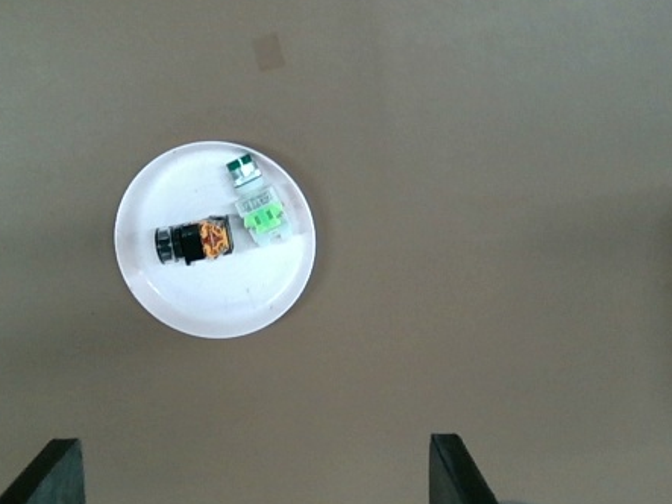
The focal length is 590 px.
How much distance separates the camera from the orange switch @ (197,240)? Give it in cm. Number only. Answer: 52.3
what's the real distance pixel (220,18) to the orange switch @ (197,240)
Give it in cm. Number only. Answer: 19.7
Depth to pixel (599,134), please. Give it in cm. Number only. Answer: 54.4
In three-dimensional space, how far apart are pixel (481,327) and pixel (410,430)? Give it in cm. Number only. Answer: 12.9
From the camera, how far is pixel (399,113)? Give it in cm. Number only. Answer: 53.1
